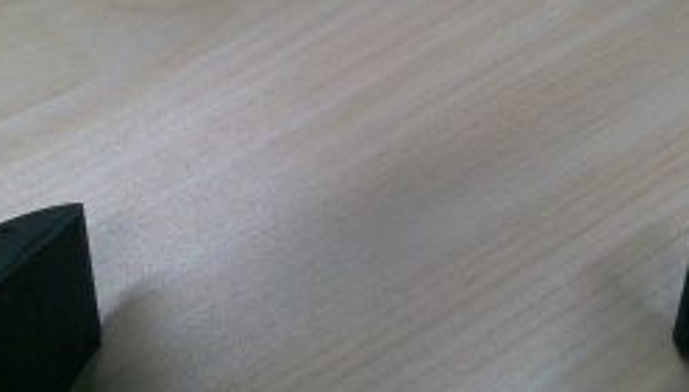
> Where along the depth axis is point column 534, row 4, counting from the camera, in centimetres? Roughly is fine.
roughly 15 cm
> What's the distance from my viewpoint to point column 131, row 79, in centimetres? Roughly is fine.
roughly 14 cm
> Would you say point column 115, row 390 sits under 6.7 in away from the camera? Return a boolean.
true
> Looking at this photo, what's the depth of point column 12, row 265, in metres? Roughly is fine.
roughly 0.07 m
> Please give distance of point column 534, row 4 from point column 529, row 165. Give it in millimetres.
roughly 47 mm
